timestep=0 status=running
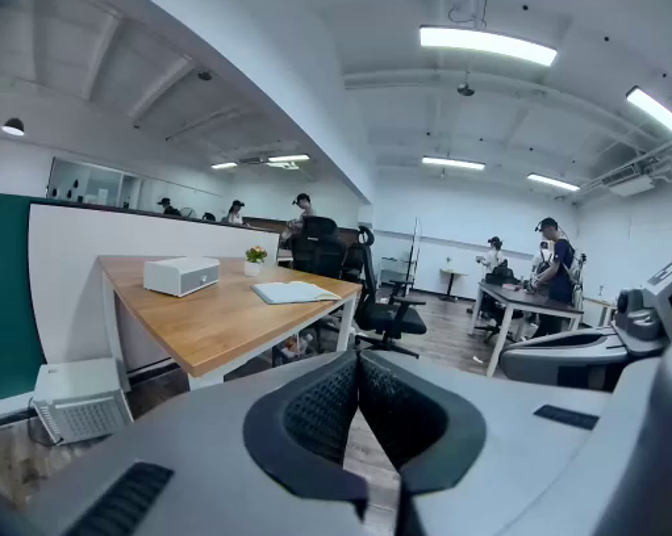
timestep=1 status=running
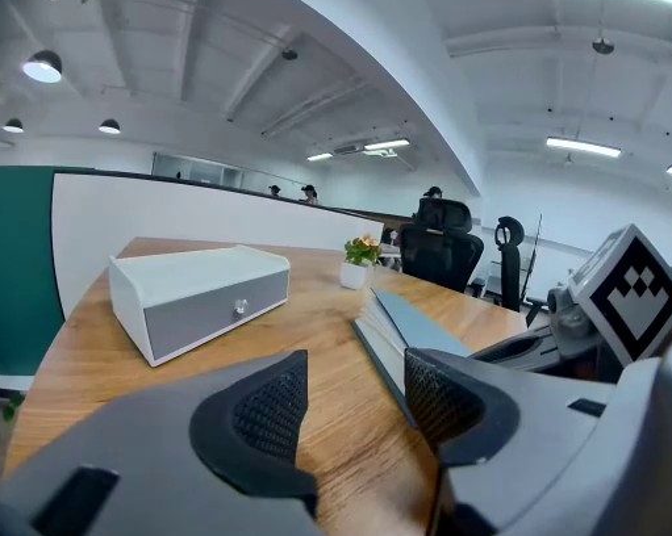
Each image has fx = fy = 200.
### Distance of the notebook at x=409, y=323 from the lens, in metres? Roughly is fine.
It's roughly 0.3 m from the lens.

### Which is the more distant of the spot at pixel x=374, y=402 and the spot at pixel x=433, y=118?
It's the spot at pixel x=433, y=118.

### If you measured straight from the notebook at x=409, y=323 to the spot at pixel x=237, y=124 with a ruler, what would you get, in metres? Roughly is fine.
approx 6.3 m

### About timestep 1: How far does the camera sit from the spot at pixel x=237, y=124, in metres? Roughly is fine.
Estimated at 4.4 m.

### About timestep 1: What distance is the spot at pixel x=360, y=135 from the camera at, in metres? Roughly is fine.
About 4.4 m.

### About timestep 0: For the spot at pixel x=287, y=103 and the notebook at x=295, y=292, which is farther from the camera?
The spot at pixel x=287, y=103 is deeper.

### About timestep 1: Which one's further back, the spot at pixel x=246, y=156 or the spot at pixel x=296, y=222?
the spot at pixel x=246, y=156

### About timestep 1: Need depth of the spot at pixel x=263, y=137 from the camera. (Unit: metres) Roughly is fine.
Looks like 4.9 m.

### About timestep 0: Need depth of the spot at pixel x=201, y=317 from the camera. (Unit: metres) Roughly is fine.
The depth is 0.4 m.

